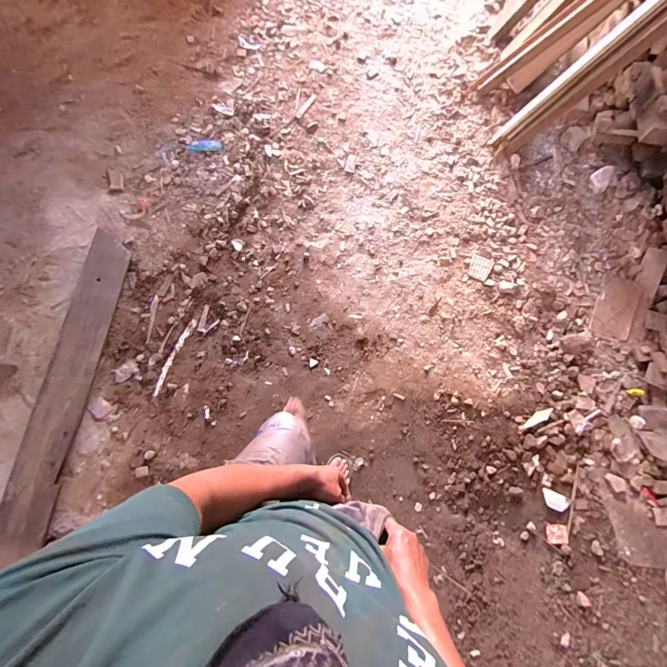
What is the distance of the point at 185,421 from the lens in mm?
1440

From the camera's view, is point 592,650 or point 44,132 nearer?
point 592,650

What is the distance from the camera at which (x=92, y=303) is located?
4.638ft

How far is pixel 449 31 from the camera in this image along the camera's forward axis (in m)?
1.888

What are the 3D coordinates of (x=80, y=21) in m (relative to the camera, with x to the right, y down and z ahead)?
(-1.249, -1.537, 1.728)

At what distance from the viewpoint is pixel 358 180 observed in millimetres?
1688

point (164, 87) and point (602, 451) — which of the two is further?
point (164, 87)

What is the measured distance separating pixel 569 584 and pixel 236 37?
9.463 ft

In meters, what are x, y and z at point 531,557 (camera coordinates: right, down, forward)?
(0.772, 0.871, 1.364)

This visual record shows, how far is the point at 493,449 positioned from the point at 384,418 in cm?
46.6

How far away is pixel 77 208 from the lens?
1527 millimetres

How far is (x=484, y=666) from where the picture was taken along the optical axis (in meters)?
1.266

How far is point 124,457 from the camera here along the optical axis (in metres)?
1.394

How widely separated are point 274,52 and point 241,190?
798 mm

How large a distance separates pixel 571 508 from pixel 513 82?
6.472 feet

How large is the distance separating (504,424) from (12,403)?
6.357 ft

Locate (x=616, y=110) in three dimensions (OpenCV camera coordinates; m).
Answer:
(1.317, -1.037, 1.633)

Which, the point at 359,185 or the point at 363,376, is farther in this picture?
the point at 359,185

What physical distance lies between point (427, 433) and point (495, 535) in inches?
18.35

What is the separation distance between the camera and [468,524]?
139.3 centimetres

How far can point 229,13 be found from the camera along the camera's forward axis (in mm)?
1845
